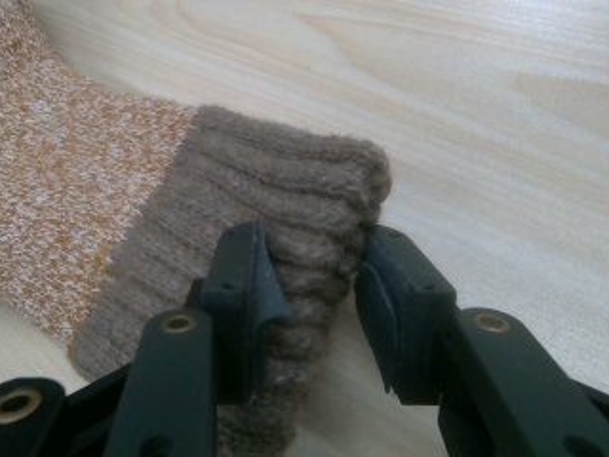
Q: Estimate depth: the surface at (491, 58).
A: about 141 mm
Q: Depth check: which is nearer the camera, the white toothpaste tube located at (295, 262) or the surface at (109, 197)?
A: No white toothpaste tube in view, so I can't say.
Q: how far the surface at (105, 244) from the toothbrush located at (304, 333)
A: I can't see the toothbrush here.
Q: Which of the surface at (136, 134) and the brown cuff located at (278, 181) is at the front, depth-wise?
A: the brown cuff located at (278, 181)
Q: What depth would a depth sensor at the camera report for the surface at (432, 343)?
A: about 72 mm
